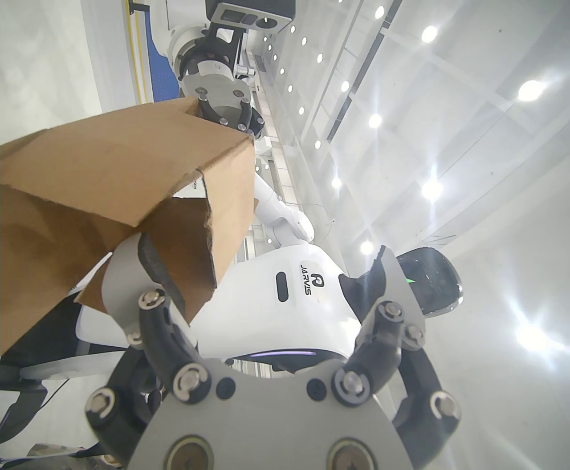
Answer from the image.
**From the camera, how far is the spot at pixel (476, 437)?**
About 267.7 cm.

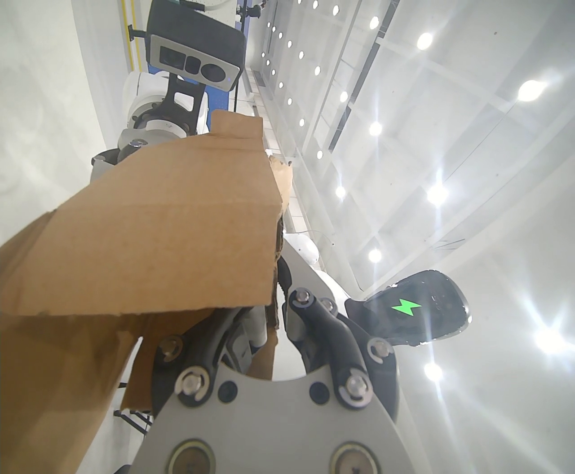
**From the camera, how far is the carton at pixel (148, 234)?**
About 5.9 cm.

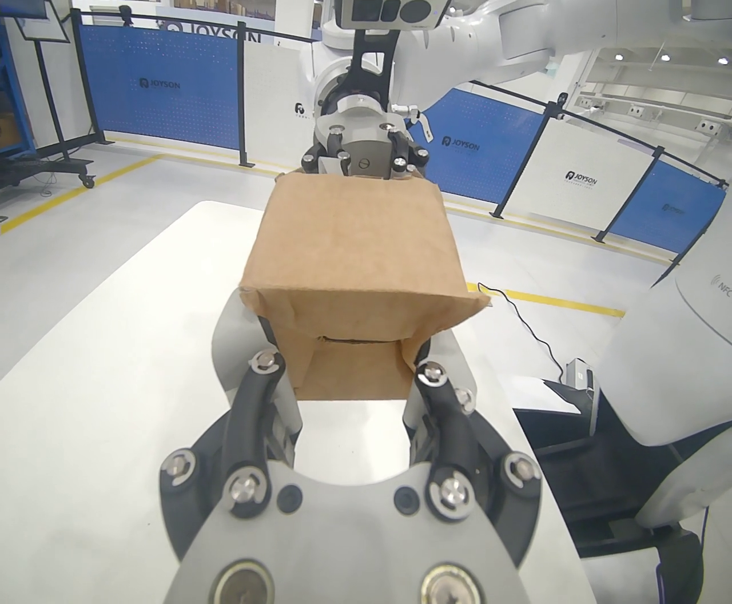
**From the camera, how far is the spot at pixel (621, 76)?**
About 307.7 cm.

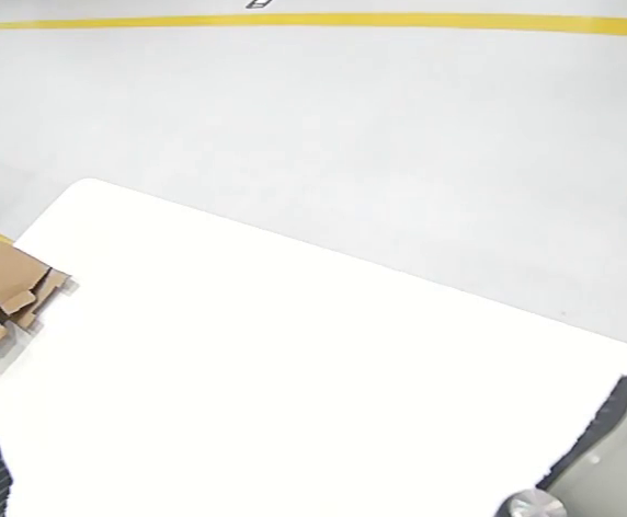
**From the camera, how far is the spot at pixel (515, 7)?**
About 199.8 cm.

